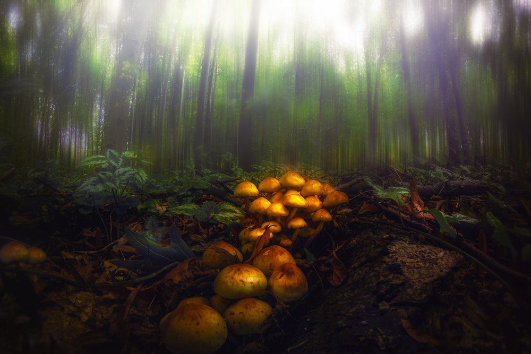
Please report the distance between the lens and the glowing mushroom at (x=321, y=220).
32.9 cm
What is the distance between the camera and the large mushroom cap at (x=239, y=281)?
25.0 cm
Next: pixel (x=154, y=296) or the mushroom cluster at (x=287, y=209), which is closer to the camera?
Pixel (x=154, y=296)
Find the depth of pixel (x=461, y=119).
46.2 cm
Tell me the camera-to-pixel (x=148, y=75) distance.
47.2 cm
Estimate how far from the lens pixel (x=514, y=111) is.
42.3 cm
